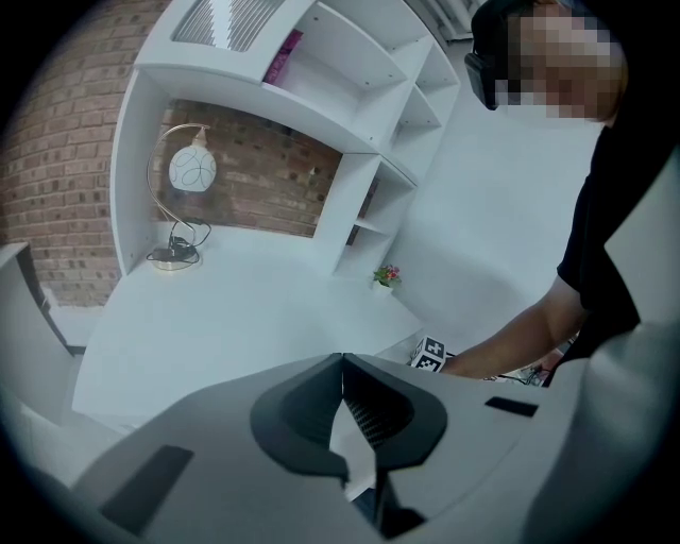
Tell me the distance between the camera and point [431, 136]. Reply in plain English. The camera's distance to point [431, 136] comes out to 56.1 cm.
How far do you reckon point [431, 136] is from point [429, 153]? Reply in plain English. The segment joining point [431, 136] and point [429, 153] has a length of 9.5 cm.
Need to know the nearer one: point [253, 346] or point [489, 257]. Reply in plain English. Between point [253, 346] and point [489, 257], the one more in the foreground is point [253, 346].
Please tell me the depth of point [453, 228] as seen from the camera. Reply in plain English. In this image, the depth of point [453, 228] is roughly 70.2 cm.
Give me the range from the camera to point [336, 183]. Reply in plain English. In this image, the depth of point [336, 183] is roughly 65.7 cm.
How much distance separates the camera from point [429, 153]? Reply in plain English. Measured from the camera, point [429, 153] is 58.8 cm away.
